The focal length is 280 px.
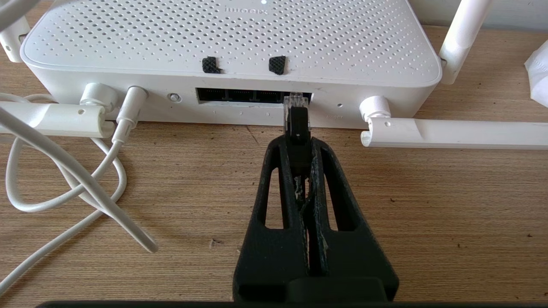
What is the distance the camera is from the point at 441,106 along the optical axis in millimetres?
177

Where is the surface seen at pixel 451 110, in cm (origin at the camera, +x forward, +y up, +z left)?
(17.6, 3.1, -11.3)

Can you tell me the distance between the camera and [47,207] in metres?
0.106

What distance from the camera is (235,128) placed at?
153mm

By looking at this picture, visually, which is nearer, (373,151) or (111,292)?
(111,292)

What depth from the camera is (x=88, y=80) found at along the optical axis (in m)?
0.126

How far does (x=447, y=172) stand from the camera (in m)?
0.148

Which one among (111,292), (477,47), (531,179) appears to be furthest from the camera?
(477,47)

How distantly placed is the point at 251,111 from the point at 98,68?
0.236 feet

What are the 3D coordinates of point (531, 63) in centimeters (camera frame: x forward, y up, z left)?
(19.9, 6.9, -18.6)

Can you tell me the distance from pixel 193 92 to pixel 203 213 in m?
0.058

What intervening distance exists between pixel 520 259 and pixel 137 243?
0.170m

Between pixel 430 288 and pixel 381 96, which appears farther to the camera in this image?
pixel 381 96

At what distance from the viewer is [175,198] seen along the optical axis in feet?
0.423

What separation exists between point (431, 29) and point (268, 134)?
0.173m

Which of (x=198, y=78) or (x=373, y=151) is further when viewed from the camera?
(x=373, y=151)

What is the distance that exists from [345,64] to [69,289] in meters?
0.152

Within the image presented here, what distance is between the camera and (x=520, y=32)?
9.09 inches

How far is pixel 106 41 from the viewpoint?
13.1 cm

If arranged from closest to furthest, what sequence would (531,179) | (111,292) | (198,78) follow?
(111,292) → (198,78) → (531,179)

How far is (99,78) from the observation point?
12.5 centimetres

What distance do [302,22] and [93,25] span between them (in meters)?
0.106

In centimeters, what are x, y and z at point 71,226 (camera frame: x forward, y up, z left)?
(11.9, -2.9, 8.7)
